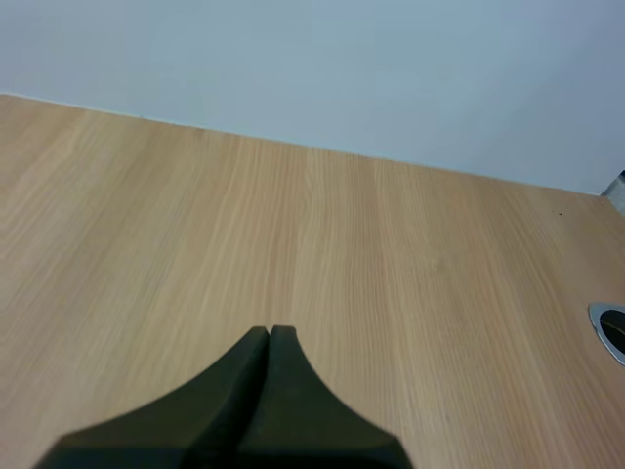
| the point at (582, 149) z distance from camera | 467 millimetres |
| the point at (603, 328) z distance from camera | 353 millimetres |
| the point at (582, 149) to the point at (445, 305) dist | 303 millimetres |
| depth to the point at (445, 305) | 341 millimetres |
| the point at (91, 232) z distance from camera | 328 millimetres |
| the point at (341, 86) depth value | 418 millimetres |
